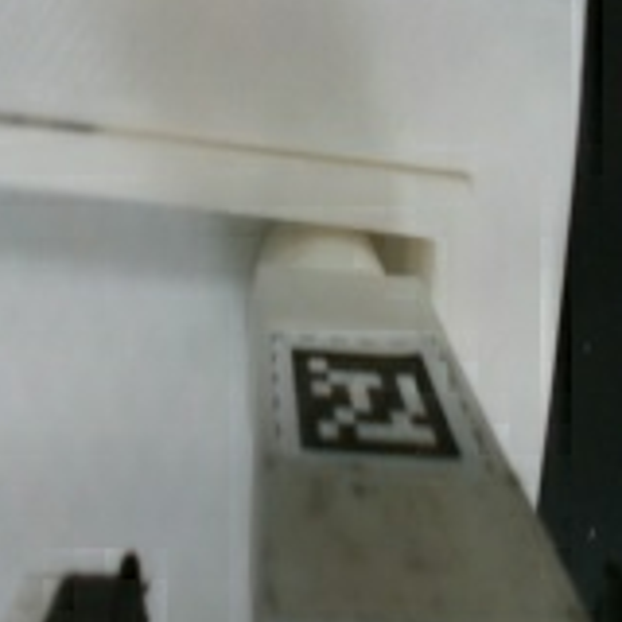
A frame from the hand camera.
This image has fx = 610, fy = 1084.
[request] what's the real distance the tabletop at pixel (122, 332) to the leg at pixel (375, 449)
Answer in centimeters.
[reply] Roughly 8.4 cm in a straight line.
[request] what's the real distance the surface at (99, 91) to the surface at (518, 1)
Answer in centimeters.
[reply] Roughly 7.8 cm in a straight line.
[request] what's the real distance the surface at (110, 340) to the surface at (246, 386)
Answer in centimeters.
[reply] Roughly 3.2 cm in a straight line.
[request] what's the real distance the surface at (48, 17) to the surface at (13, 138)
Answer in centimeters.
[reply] Roughly 1.4 cm in a straight line.
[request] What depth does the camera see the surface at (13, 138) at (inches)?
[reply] It's about 4.4 in away.
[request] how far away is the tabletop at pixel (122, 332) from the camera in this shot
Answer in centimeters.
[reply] About 14.4 cm.
